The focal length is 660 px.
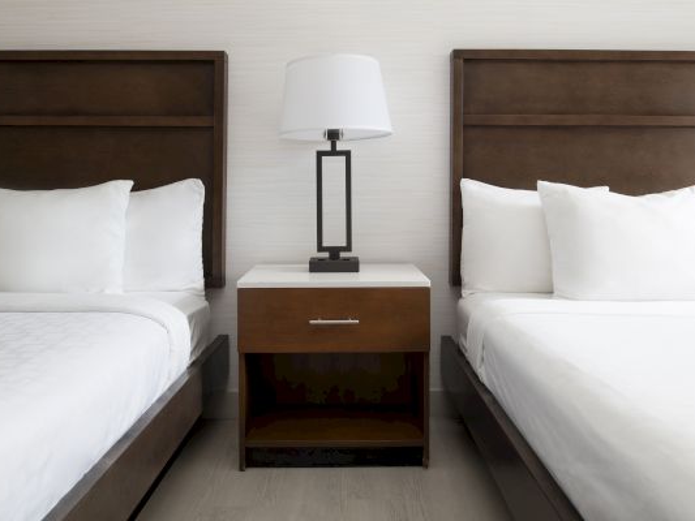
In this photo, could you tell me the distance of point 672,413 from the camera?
957 millimetres

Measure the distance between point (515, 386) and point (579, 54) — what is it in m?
1.56

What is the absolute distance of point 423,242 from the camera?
2628 mm

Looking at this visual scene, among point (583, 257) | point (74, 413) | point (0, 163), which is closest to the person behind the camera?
point (74, 413)

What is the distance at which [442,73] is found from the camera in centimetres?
257

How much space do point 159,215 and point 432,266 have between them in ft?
3.49

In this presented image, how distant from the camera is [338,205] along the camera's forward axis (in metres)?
2.59

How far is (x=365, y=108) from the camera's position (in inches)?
86.0

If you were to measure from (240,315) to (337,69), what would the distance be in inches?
33.8

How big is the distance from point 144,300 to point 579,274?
4.35 ft

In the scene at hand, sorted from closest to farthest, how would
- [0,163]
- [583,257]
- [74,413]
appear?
[74,413] < [583,257] < [0,163]

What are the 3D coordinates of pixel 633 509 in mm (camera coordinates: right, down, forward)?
(369, 323, 863)

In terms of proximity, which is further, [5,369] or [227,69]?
[227,69]

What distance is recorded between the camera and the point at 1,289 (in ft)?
6.52

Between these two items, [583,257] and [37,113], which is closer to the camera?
[583,257]

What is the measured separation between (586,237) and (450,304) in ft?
2.30

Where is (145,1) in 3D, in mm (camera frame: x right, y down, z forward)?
(-782, -1001, 2545)

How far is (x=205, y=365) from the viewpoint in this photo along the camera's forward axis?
225cm

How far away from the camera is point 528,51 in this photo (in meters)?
2.53

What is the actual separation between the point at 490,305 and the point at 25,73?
1944mm

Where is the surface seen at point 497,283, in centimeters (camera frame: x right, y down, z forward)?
(53, 8, 234)

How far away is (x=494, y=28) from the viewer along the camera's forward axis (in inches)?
101
